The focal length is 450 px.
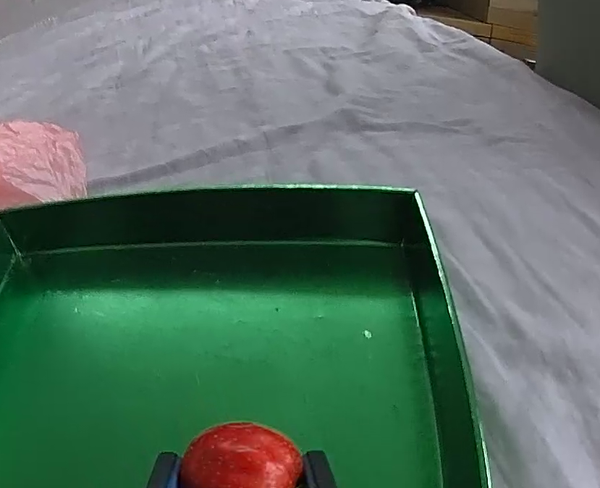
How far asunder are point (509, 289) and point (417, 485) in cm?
10.6

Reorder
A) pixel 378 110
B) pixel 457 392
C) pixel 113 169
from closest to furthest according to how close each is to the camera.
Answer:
pixel 457 392, pixel 113 169, pixel 378 110

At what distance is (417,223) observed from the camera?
0.20 metres

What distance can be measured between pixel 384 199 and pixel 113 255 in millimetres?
137

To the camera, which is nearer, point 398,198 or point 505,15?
point 398,198

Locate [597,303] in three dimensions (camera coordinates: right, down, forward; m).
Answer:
(0.148, 0.019, 0.184)

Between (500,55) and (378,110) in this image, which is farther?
(500,55)

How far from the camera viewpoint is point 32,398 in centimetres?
15.1

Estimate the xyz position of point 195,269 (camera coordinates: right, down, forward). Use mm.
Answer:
(-50, 12, 208)

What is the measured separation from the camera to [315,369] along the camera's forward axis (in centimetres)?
16.6

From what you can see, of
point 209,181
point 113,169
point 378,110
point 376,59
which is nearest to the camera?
point 209,181

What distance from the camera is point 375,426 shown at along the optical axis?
0.15 m

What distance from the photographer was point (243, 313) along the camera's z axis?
0.19 m

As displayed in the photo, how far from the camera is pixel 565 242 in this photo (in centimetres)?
21.9

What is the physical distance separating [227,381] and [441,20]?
138.4 centimetres

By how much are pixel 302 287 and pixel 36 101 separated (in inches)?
16.72

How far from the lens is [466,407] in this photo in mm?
125

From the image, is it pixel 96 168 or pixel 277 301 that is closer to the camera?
pixel 277 301

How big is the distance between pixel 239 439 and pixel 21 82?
0.62m

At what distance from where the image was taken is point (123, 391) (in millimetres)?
156

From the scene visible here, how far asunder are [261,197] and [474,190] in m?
0.13

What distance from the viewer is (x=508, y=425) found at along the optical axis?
14.2 centimetres

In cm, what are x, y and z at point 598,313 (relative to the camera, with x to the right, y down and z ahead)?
(14.5, 2.3, 17.9)
